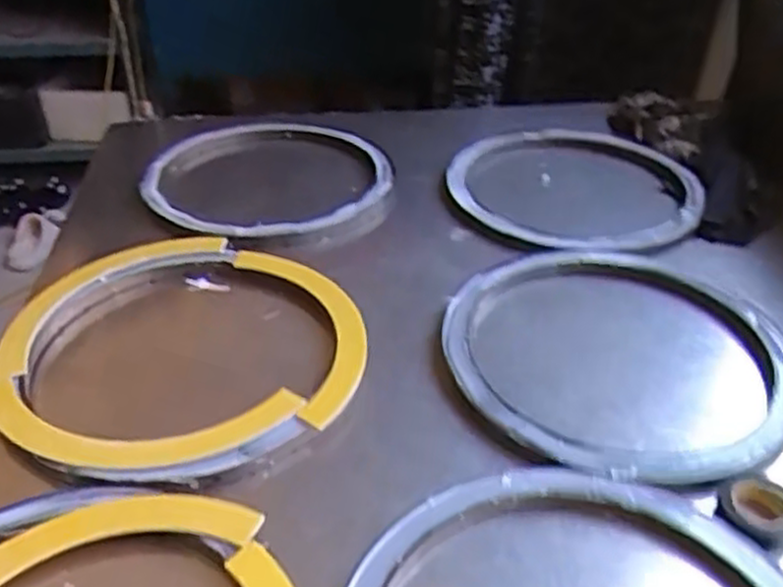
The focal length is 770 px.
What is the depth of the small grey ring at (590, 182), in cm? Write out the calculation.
Opposite edges: (445, 182), (706, 196)
Physical span: about 34.7 cm
Apparent span = sqrt((706 - 445)^2 + (196 - 182)^2) = 261 px
Distance = focal length * physical span / apparent span = 770 * 34.7 / 261 = 102.4 cm
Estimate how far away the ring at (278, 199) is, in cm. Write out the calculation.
Opposite edges: (141, 179), (394, 179)
Physical span: about 34.7 cm
Apparent span = 394 - 141 = 253 px
Distance = focal length * physical span / apparent span = 770 * 34.7 / 253 = 105.6 cm
